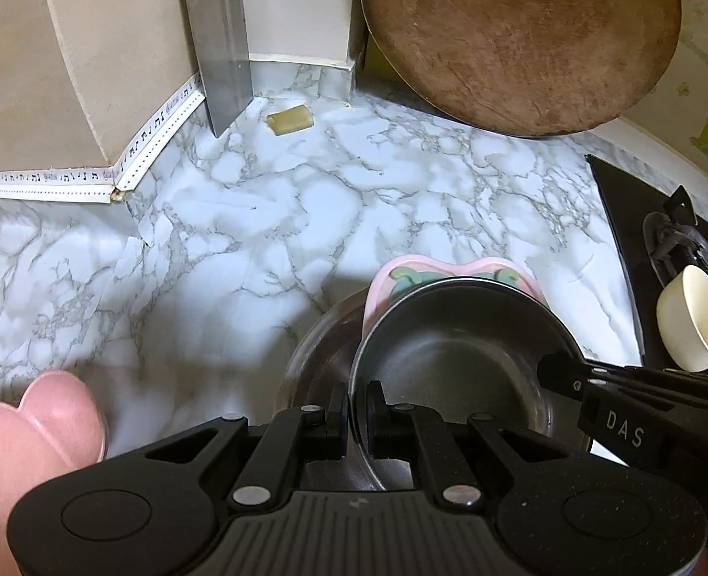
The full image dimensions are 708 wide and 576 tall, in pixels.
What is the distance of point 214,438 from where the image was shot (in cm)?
7.9

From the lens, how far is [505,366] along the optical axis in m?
0.172

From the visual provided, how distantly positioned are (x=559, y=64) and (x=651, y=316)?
303 millimetres

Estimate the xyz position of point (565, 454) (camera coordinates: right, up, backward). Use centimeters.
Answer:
(4.9, -3.8, -6.5)

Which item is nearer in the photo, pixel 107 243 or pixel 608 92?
pixel 107 243

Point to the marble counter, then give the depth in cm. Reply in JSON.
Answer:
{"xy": [275, 214], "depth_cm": 30.6}

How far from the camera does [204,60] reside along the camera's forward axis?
0.282 meters

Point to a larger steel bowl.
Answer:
(312, 363)

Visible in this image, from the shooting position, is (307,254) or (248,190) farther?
(248,190)

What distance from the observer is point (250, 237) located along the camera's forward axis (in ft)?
0.958

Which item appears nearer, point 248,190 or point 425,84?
point 248,190

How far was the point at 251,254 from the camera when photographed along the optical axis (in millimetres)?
283

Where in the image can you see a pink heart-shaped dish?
[30,425]

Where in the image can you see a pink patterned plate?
(458, 269)

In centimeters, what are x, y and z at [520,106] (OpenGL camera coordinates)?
(20.6, 22.9, -37.0)

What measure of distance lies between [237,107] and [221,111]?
0.035 m

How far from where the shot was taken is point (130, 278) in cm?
26.1

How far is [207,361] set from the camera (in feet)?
0.772

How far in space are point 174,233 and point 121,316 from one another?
87 millimetres

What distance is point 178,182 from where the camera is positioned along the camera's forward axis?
314 millimetres

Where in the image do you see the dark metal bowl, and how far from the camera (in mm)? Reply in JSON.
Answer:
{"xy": [458, 358], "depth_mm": 173}

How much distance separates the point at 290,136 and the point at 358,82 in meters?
0.152
